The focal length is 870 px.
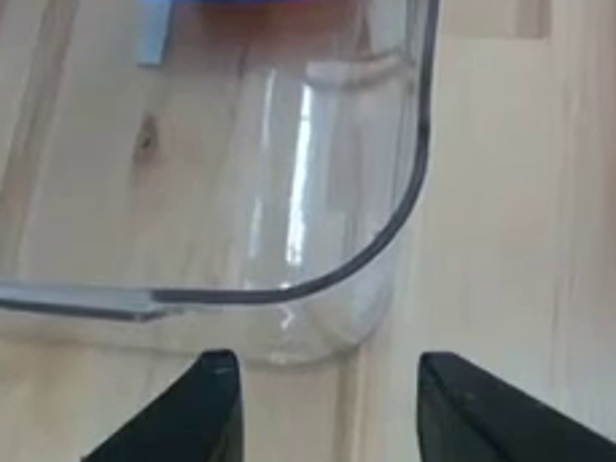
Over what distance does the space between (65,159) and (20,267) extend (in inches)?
1.55

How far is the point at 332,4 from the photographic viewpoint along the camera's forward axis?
298 millimetres

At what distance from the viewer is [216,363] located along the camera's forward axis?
0.334 ft

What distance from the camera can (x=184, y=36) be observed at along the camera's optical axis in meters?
0.300

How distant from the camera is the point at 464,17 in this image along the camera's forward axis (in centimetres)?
29.2

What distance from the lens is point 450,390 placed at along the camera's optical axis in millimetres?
94

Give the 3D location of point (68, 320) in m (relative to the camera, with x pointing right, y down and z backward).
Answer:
(-0.075, 0.028, -0.267)

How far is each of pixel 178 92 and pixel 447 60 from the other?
0.089 m

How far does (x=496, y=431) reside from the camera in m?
0.083

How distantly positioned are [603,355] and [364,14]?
13.4cm

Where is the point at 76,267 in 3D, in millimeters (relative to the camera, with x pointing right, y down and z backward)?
(-74, 12, -273)

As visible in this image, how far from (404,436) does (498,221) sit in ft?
0.230

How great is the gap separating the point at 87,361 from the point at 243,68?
0.109 meters

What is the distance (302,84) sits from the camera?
28.8 centimetres

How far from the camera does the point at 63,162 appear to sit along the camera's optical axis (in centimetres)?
28.7

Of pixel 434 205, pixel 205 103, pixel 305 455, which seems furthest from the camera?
pixel 205 103

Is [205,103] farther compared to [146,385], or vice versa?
[205,103]

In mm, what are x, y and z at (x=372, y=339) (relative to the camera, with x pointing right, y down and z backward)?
(18, 32, -256)

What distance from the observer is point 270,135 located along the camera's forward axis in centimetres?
28.3

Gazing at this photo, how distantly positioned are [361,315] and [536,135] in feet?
0.258

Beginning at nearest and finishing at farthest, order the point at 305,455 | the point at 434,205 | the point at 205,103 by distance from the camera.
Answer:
1. the point at 305,455
2. the point at 434,205
3. the point at 205,103

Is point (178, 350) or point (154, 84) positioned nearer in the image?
point (178, 350)

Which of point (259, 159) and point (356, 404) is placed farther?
point (259, 159)
